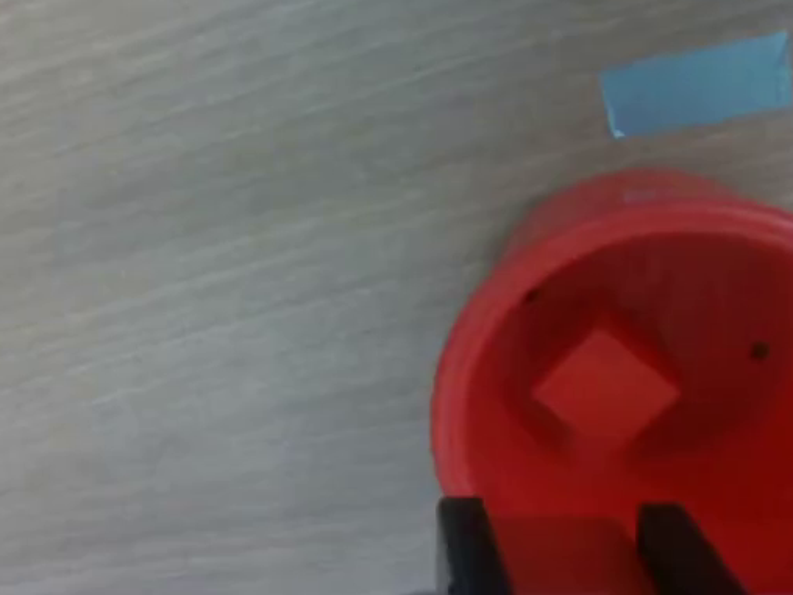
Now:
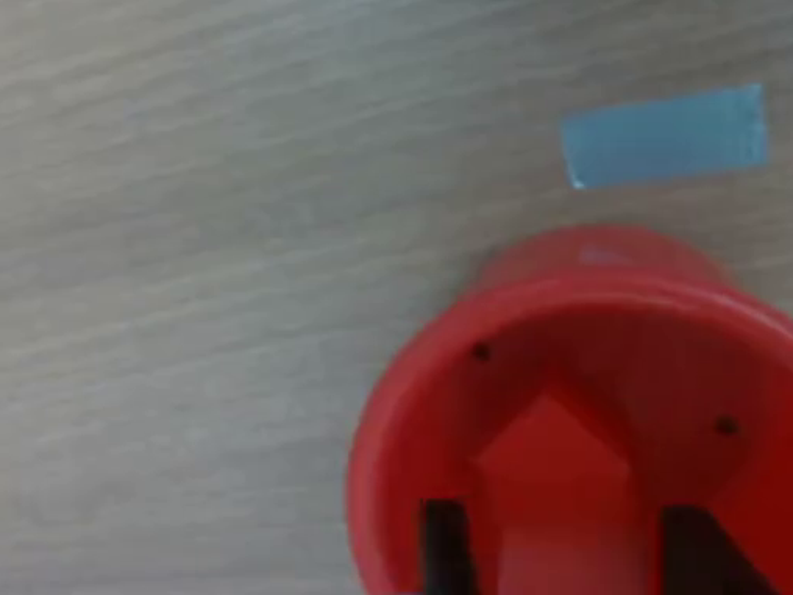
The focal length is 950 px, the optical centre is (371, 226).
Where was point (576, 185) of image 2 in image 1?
[616, 134]
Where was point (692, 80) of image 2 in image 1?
[723, 31]
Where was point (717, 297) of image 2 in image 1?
[779, 221]
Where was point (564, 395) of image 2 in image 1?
[616, 328]
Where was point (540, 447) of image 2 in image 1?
[597, 376]
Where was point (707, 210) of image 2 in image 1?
[739, 152]
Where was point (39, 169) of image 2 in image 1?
[98, 140]
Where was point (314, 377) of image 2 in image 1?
[369, 327]
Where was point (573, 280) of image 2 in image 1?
[645, 213]
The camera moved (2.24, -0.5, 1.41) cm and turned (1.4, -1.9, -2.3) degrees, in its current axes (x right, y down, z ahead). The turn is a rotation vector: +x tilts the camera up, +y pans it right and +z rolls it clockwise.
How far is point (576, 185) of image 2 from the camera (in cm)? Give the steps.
Same point in image 1: (616, 134)
Lens distortion: small
Corrected for the turn = (616, 134) rotated by (-1.4, 1.9, 2.3) degrees = (652, 167)
Parallax in x = 652 - 576 = 76 px
Pixels from centre = 652 - 371 = 281 px
Depth = (focal length * move right - pixels from centre * move ahead) / parallax = (950 * 2.24 - 281 * 1.41) / 76 = (2128 - 396.21) / 76 = 1731.79 / 76 = 22.8 cm
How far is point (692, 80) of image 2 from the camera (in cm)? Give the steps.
Same point in image 1: (723, 31)
Lens distortion: small
Corrected for the turn = (723, 31) rotated by (-1.4, 1.9, 2.3) degrees = (765, 68)
Parallax in x = 765 - 692 = 73 px
Pixels from centre = 765 - 371 = 394 px
Depth = (focal length * move right - pixels from centre * move ahead) / parallax = (950 * 2.24 - 394 * 1.41) / 73 = (2128 - 555.54) / 73 = 1572.46 / 73 = 21.5 cm
